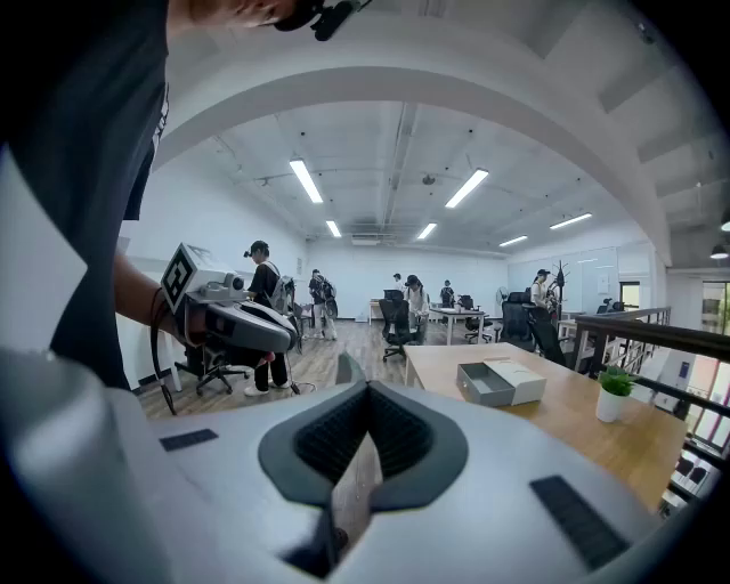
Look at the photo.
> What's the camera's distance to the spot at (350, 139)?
~6.9 feet
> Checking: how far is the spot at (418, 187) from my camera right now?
~11.6 feet
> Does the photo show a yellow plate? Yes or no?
no
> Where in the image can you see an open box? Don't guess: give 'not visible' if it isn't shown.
(508, 381)
